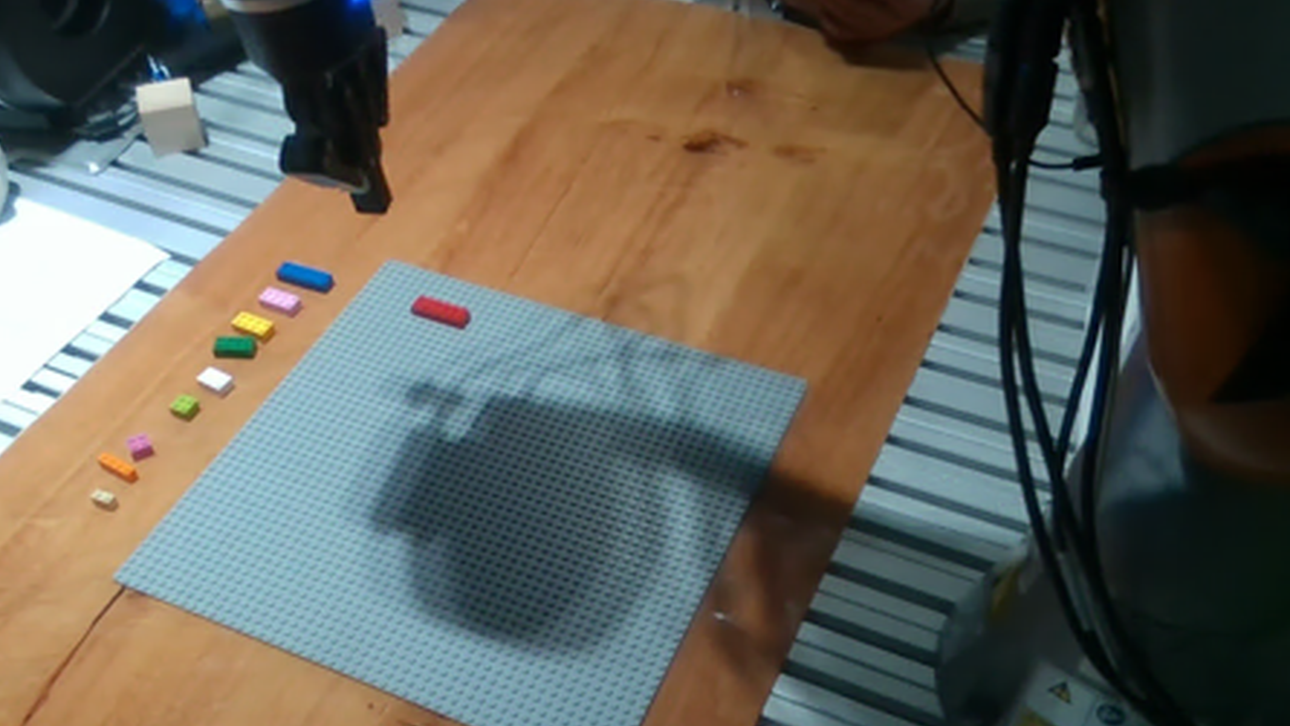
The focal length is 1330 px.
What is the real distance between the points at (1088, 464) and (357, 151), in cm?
44.7
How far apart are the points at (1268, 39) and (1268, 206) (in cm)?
5.8
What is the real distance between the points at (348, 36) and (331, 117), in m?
0.053
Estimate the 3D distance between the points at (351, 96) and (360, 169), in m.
0.052
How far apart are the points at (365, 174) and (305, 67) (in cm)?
9.7
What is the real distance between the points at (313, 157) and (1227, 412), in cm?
47.8
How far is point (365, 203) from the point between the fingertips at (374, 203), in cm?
2.6
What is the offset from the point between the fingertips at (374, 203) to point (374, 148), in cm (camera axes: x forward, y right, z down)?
-2.4, 0.3, -2.9
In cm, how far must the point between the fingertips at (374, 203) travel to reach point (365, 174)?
4.5
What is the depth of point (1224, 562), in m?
0.656
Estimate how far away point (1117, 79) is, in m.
0.508
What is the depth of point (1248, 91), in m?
0.468
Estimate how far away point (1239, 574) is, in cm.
65.4
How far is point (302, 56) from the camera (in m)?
0.715
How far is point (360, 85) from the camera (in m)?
0.780
